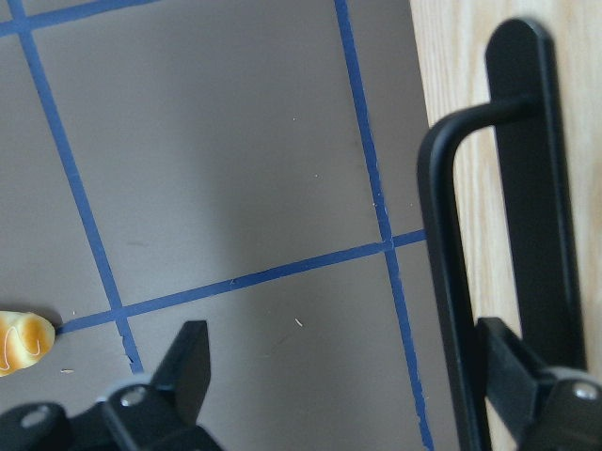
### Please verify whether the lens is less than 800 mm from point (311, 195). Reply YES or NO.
YES

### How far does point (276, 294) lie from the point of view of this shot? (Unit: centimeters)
I'd say 38.8 cm.

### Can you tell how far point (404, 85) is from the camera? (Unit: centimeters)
It's 36.6 cm away.

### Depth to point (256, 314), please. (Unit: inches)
15.4 in from the camera.

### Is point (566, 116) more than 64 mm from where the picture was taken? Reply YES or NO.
YES

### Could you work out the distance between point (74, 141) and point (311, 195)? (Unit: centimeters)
19.6 cm

